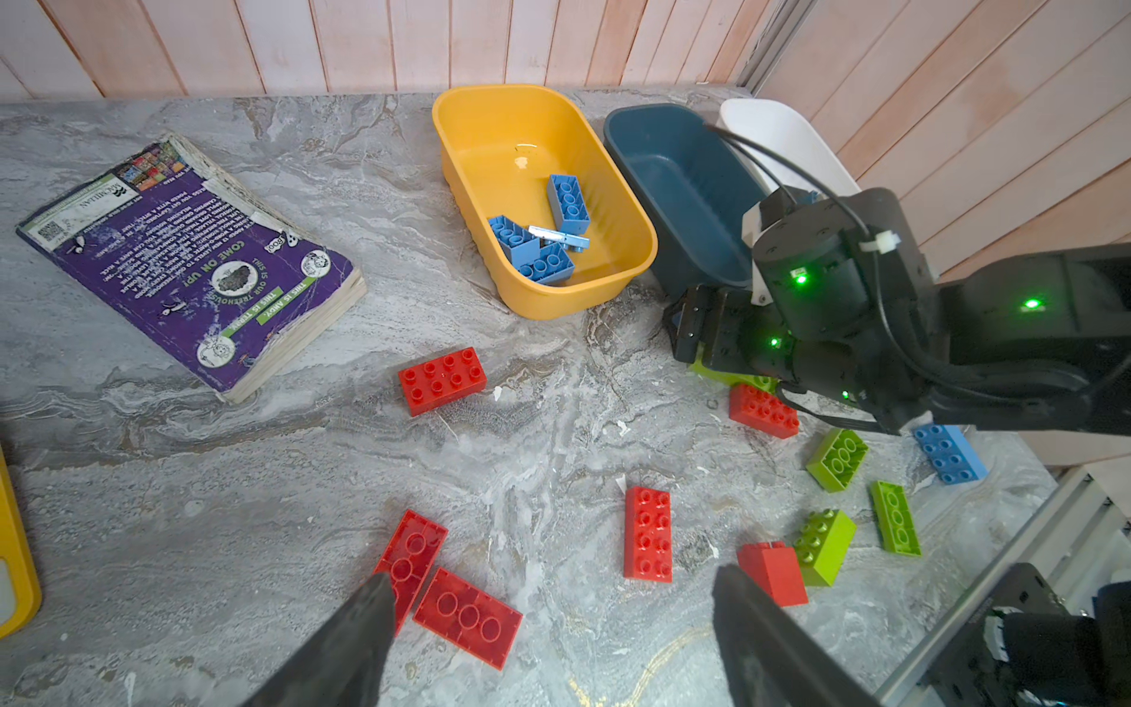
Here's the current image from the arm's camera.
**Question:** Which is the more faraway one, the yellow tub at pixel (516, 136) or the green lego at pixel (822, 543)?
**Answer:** The yellow tub

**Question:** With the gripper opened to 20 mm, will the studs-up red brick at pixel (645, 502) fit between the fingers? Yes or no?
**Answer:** No

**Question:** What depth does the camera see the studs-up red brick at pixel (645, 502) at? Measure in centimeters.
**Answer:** 31.9 cm

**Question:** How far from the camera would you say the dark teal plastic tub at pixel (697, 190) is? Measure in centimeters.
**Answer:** 52.9 cm

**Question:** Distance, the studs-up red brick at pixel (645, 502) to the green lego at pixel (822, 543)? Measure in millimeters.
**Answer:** 160 mm

